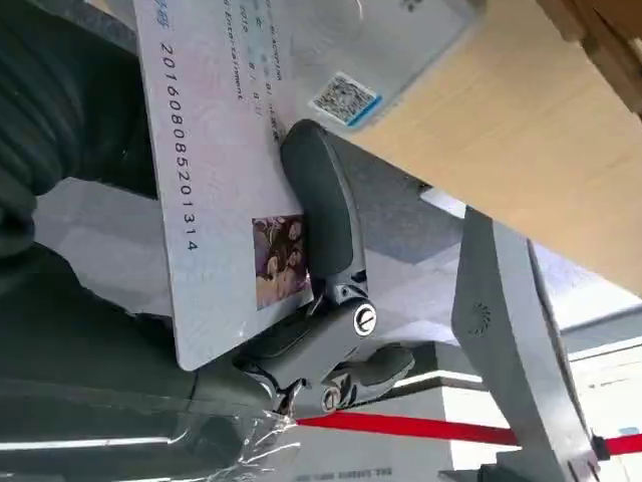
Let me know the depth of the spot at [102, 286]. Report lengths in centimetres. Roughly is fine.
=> 217 cm.
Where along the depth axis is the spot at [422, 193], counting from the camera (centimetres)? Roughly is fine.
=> 154 cm.
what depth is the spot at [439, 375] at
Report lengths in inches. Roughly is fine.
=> 114 in.
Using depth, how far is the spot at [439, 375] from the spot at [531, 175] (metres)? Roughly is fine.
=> 2.86 m.
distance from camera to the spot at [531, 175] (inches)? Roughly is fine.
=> 11 in.
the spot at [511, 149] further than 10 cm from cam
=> Yes.
